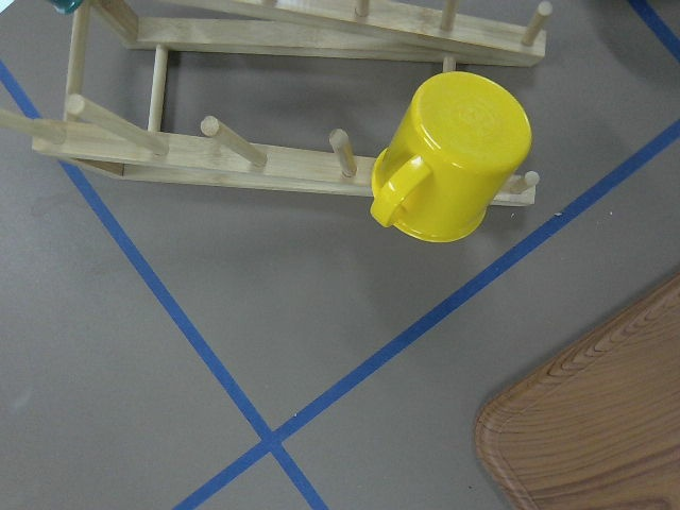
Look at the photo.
Query: depth of the yellow cup
Result: approximately 241 mm
Query: What distance is the wooden rack from the camera at?
Result: approximately 299 mm
Query: Give the true size of the yellow cup along its longest axis.
Result: approximately 94 mm
Query: Please compute the straight-line distance between the wooden rack at (265, 159) and the yellow cup at (453, 155).
Result: approximately 116 mm
